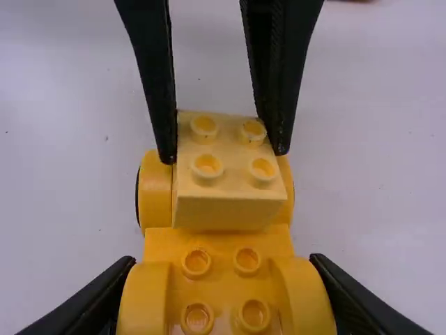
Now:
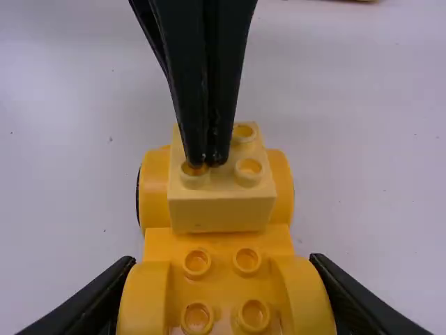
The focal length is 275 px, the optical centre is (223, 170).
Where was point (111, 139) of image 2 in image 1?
[106, 138]
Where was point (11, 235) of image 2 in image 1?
[8, 236]
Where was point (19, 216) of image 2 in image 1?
[17, 216]
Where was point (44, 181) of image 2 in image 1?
[41, 182]
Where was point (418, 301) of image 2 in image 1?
[418, 300]
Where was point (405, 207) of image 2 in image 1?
[405, 206]
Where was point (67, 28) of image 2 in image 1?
[64, 28]
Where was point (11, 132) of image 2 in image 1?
[8, 133]
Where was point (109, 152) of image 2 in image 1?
[106, 152]
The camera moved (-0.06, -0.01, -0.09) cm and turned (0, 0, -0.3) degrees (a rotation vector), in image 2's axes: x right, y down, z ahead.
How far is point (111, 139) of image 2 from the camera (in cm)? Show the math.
Same point in image 1: (106, 138)
Lens distortion: small
With the camera's turn undone = (106, 138) rotated by (0, 0, 0.3) degrees = (106, 137)
Parallax in x = 106 - 111 = -5 px, too small to triangulate
Depth by eye: about 14.9 cm
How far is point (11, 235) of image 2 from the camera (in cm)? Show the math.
Same point in image 1: (8, 236)
Lens distortion: small
With the camera's turn undone = (8, 236) rotated by (0, 0, 0.3) degrees = (8, 235)
Parallax in x = 8 - 11 = -3 px, too small to triangulate
Depth by eye: about 11.1 cm
